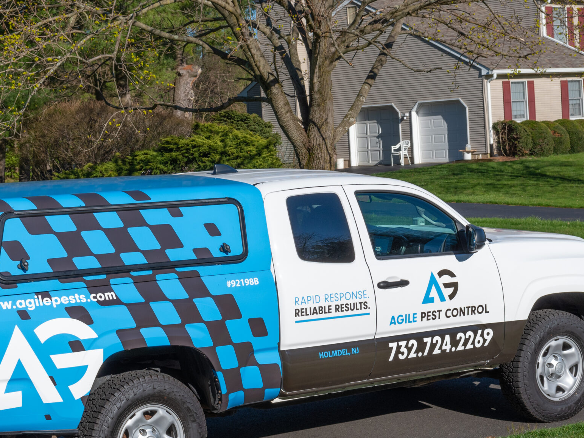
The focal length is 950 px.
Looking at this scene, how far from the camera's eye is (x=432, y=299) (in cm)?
680

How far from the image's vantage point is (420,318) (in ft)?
22.2

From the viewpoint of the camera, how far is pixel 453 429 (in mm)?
7299

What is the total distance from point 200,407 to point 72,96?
87.3ft

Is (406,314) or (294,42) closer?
(406,314)

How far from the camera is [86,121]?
28.8 meters

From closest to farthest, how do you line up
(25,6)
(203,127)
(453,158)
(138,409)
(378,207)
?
(138,409) → (378,207) → (25,6) → (203,127) → (453,158)

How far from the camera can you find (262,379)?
6129 millimetres

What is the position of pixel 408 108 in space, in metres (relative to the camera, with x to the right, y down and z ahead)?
(4.98, -4.73, 40.90)

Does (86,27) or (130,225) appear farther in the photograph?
(86,27)

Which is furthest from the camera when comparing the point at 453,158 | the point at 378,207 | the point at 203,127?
the point at 453,158

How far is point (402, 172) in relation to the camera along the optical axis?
1374 inches

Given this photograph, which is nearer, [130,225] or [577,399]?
[130,225]

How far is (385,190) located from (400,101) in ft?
114

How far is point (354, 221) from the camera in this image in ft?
21.7

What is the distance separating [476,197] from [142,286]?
2280 centimetres

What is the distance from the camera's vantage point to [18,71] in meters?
14.0

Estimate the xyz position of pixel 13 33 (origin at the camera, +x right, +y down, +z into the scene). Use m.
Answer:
(-4.13, -2.76, 14.19)

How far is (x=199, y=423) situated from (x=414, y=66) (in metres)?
35.6

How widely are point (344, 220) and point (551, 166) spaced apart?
94.4ft

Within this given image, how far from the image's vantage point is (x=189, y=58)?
5206 centimetres

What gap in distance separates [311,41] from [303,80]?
106cm

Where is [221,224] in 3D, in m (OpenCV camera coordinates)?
(-0.45, 0.04, 6.10)
